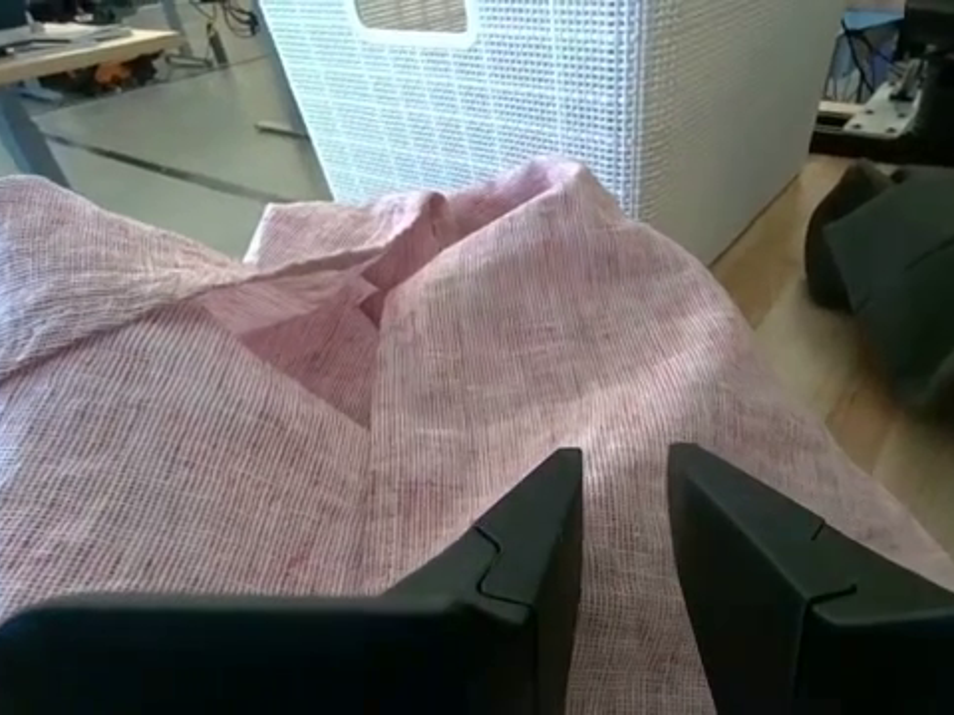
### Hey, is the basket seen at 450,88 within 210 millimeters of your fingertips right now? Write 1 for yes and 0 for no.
0

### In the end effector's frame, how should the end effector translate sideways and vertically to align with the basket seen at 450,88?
71 millimeters to the left, then 77 millimeters up

